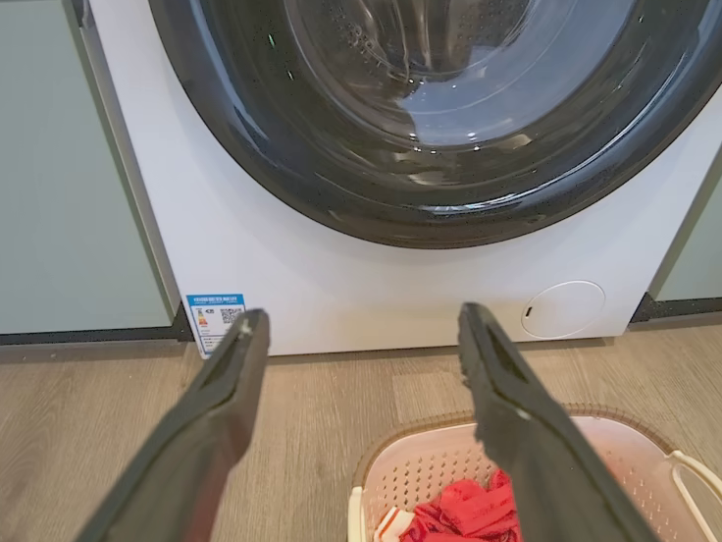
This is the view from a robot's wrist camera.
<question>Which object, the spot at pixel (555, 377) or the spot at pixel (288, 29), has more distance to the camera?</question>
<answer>the spot at pixel (555, 377)</answer>
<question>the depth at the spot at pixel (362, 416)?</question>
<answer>roughly 24.5 inches</answer>
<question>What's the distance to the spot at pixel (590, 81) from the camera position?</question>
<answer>roughly 16.6 inches</answer>
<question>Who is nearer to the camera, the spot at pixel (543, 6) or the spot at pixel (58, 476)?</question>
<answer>the spot at pixel (543, 6)</answer>
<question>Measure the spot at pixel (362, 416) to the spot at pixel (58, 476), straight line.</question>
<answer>roughly 14.4 inches</answer>
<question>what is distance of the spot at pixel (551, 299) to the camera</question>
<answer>roughly 24.5 inches</answer>
